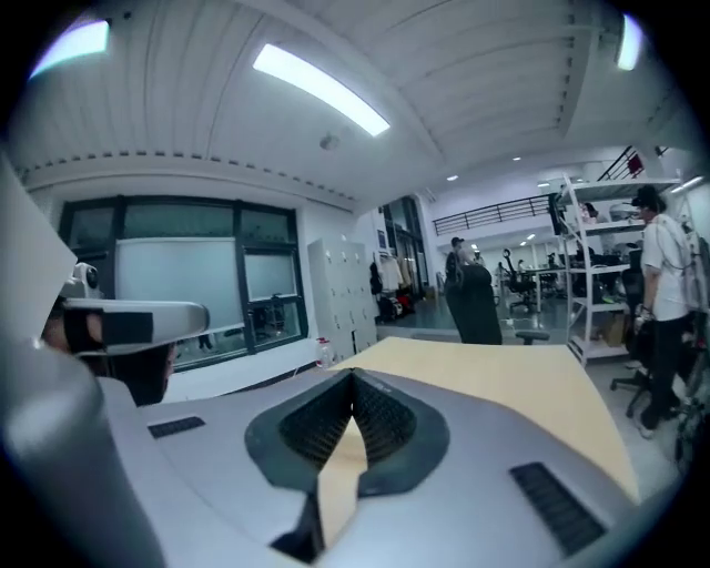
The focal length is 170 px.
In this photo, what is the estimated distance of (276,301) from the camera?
2.40 metres

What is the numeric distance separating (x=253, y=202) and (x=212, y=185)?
678 millimetres

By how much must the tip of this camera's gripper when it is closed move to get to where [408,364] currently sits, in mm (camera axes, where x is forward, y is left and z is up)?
(582, -249, -293)

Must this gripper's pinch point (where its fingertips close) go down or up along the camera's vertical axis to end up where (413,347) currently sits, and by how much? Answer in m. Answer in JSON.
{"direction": "down", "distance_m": 0.285}

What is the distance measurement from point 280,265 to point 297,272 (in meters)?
0.30

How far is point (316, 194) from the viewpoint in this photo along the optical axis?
8.463ft

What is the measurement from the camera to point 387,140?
5.498ft

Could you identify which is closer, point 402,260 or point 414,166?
point 414,166

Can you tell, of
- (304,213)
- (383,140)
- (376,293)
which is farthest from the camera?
(376,293)

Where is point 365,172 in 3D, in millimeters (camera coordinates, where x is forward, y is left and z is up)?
(2327, -180, 1755)

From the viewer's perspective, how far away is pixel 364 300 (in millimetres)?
2678

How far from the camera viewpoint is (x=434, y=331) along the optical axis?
249.7cm

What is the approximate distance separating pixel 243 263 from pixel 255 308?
656mm

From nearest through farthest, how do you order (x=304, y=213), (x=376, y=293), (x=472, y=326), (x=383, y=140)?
(x=472, y=326) → (x=383, y=140) → (x=304, y=213) → (x=376, y=293)

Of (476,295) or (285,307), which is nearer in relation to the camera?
(476,295)

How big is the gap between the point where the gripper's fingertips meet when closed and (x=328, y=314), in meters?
2.19

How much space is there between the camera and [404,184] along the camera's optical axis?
249.2 cm

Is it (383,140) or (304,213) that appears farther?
(304,213)

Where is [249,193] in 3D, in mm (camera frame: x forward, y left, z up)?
(1954, 1449, 1280)

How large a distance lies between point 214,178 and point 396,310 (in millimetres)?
3712

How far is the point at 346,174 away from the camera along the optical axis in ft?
7.70

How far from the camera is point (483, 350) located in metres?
0.65

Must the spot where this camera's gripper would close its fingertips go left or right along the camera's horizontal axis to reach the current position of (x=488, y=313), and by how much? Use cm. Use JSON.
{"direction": "right", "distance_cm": 92.7}

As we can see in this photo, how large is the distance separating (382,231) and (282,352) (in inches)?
133.57

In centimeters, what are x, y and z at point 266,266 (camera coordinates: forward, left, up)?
(234.9, 129.4, 28.5)

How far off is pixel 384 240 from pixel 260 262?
2876mm

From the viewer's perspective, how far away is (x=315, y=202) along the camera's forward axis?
2.66 metres
